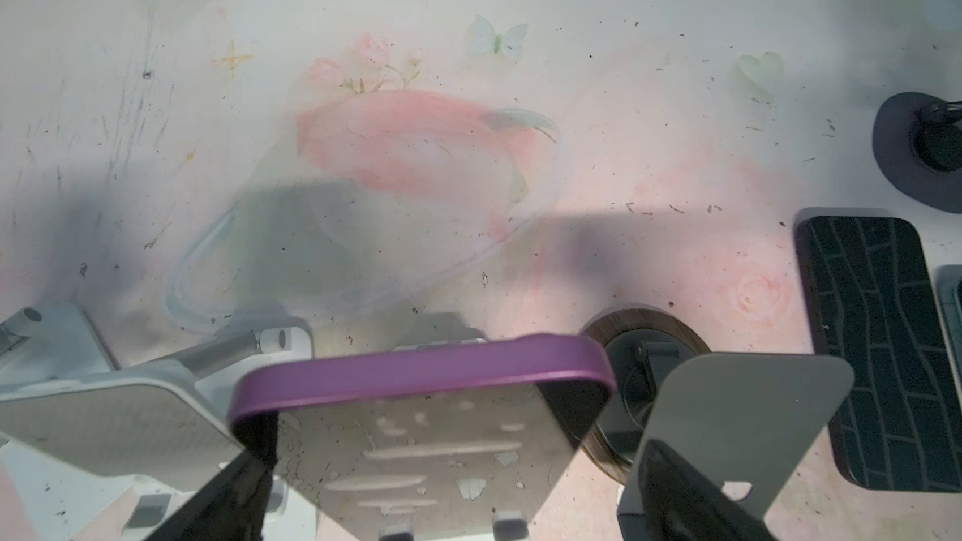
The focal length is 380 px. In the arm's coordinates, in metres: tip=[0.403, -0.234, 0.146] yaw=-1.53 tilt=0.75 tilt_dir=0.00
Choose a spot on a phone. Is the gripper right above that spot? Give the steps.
Phone: pixel (423, 368)
Spot straight below the gripper: (455, 447)
Gap right in the image ≈ -0.007 m
Gap up in the image ≈ 0.019 m
Image right, in the arm's axes = (cos(yaw), sin(yaw)) = (cos(-1.53), sin(-1.53)) = (0.041, -0.999)
Image up, in the arm's axes = (-sin(yaw), cos(yaw)) = (0.999, 0.041)
Move = gap right · image right + gap up · image up = -0.007 · (0.041, -0.999) + 0.019 · (0.999, 0.041) = (0.019, 0.008) m
Goal = tip + move = (0.403, -0.234) + (0.019, 0.008) = (0.422, -0.226) m
Length of the move = √(0.019² + 0.008²) = 0.021 m
Lined up (within 0.02 m)? 0.021 ≥ 0.02, so no
